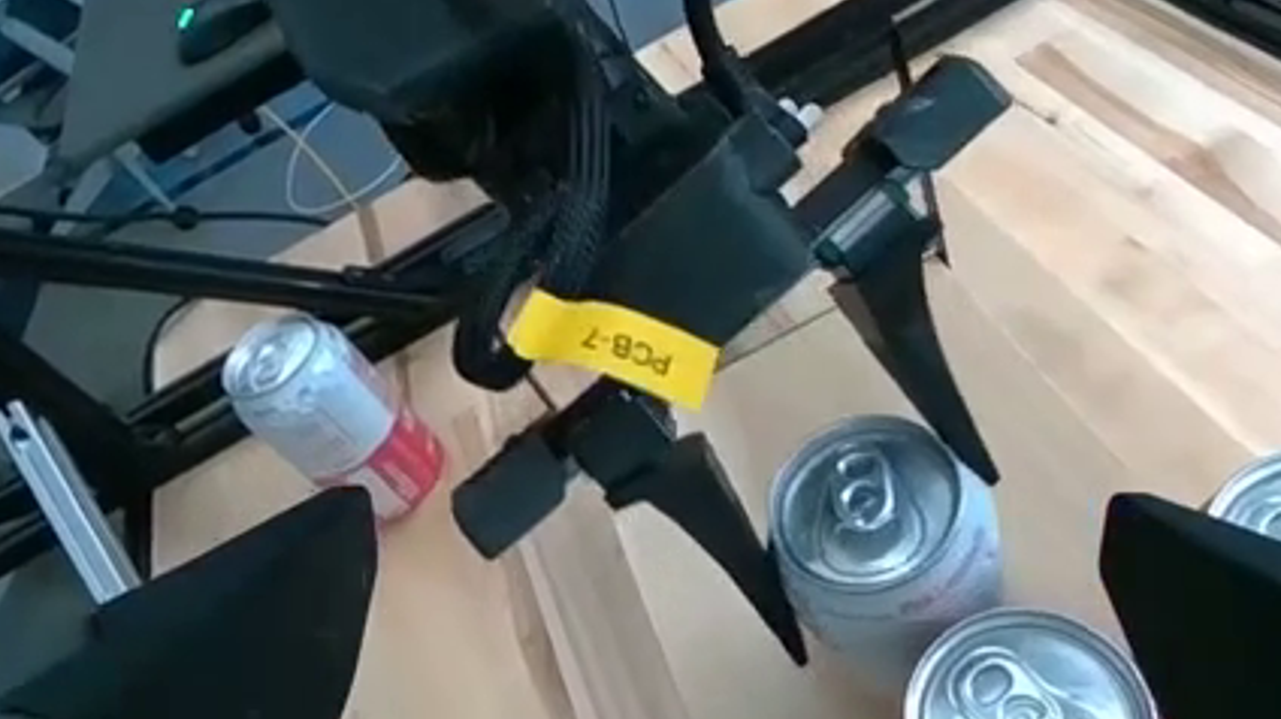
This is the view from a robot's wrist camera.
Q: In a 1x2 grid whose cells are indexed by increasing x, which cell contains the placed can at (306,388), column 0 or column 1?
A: column 0
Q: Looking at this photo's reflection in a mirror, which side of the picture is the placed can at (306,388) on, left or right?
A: right
